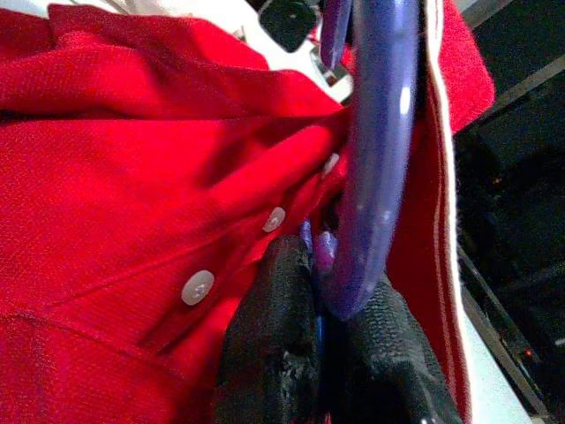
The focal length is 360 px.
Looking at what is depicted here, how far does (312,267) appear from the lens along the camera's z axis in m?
0.07

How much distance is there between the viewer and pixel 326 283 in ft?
0.21

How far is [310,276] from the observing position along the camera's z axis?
70 mm

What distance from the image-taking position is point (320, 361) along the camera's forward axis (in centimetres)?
6.3

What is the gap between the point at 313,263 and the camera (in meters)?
0.07

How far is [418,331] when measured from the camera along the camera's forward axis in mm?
60

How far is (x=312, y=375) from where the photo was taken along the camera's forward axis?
0.199 ft

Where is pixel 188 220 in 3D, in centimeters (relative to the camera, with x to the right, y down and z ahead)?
(-2.5, 0.3, 9.5)

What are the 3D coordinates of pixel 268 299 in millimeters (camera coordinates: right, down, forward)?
(-2, 16, 64)

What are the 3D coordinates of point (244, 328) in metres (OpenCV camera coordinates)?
(-0.007, 0.021, 0.063)

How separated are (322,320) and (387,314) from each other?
0.01 metres

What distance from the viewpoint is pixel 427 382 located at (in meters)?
0.06

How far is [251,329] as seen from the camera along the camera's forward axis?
0.06 meters
